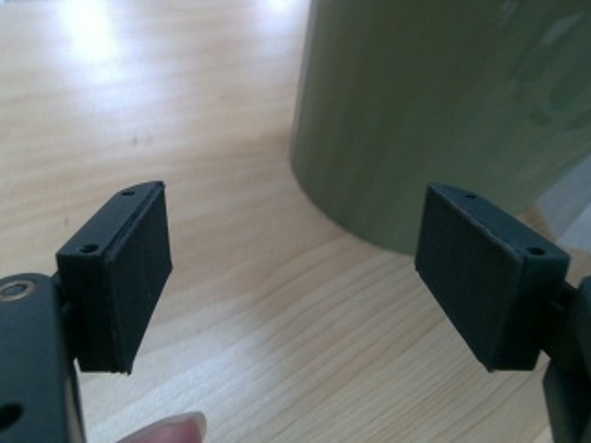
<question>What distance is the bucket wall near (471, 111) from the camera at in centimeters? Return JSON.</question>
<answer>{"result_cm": 17.4}</answer>
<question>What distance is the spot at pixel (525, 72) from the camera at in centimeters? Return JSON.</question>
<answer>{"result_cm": 15.8}</answer>
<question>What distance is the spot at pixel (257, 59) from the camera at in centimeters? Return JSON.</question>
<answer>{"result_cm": 38.1}</answer>
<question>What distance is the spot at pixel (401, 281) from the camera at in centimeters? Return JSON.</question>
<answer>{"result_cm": 24.6}</answer>
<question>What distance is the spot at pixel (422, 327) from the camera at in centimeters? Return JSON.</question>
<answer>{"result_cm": 22.8}</answer>
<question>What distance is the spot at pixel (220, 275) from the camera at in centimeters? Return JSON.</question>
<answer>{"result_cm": 22.1}</answer>
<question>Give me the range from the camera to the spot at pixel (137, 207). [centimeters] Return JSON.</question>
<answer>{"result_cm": 9.0}</answer>
